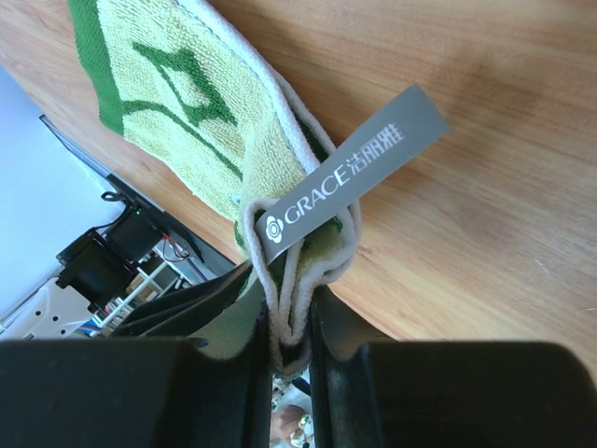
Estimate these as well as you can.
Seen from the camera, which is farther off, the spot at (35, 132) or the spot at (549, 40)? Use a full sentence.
Measured from the camera, the farther of the spot at (35, 132) and the spot at (549, 40) is the spot at (35, 132).
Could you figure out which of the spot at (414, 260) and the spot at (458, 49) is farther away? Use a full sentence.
Of the spot at (414, 260) and the spot at (458, 49), the one farther from the camera is the spot at (414, 260).
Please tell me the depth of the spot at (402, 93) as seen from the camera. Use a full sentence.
Relative to the camera, the spot at (402, 93) sits at a depth of 82 mm.
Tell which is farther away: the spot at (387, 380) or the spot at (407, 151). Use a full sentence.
Between the spot at (387, 380) and the spot at (407, 151), the object deeper in the scene is the spot at (407, 151).
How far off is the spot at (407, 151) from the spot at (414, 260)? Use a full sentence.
The Euclidean distance from the spot at (414, 260) to the spot at (407, 151) measures 78 mm.
